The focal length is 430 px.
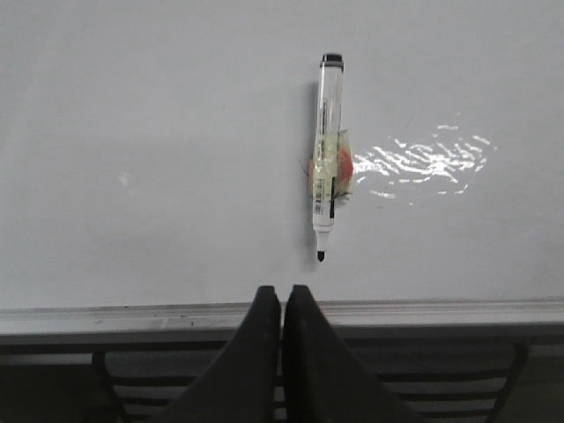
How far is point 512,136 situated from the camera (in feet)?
0.98

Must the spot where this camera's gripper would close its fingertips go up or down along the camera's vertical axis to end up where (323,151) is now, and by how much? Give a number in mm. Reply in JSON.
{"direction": "up", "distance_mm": 61}

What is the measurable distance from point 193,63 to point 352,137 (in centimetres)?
12.2

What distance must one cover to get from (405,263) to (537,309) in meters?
0.10

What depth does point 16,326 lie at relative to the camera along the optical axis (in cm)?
31.2

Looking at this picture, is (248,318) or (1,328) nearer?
(248,318)

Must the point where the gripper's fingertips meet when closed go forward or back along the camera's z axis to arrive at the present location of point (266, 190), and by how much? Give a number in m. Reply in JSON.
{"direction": "forward", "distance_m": 0.188}

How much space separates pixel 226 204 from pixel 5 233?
0.16 m

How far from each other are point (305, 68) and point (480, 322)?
213 mm

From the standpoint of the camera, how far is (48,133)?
0.31 metres

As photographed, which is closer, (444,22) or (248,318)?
(248,318)

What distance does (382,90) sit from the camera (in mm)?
300

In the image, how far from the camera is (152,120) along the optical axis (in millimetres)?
305

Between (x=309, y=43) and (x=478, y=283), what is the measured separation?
204 mm

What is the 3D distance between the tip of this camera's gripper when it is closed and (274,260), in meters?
0.19

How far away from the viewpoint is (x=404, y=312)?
0.31 meters

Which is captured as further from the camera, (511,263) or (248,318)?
(511,263)

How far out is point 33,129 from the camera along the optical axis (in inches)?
12.11

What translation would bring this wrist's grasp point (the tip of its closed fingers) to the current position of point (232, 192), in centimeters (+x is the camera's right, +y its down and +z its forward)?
(-3.5, -3.4, 18.9)

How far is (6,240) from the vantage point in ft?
1.02

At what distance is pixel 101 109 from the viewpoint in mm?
306

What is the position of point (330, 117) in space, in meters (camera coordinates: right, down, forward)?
(0.030, -0.048, 0.274)

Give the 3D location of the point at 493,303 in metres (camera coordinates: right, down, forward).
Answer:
(0.147, 0.077, 0.307)

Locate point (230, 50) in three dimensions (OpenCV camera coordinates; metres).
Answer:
(-0.036, -0.099, 0.302)

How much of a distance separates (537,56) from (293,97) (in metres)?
0.17
